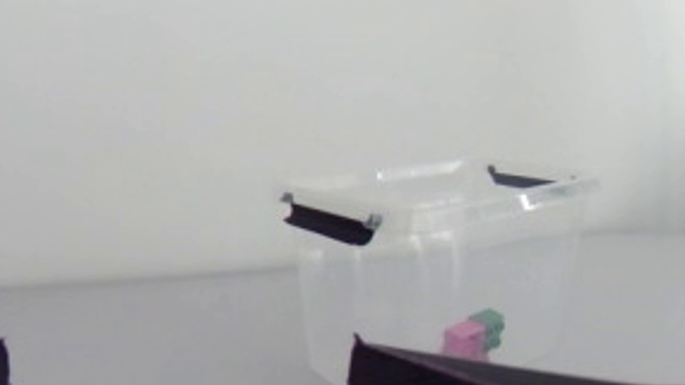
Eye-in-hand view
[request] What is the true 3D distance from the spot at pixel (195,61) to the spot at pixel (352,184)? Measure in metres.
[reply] 0.336 metres.
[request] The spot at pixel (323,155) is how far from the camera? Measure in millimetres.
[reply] 814 millimetres.
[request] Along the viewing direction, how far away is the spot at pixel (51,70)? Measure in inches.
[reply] 26.3 inches.
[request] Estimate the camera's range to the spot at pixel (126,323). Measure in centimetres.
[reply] 59.3 centimetres.
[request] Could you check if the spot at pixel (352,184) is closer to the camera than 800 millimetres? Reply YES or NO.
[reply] YES.
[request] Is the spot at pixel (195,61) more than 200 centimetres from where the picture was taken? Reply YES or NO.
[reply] NO.
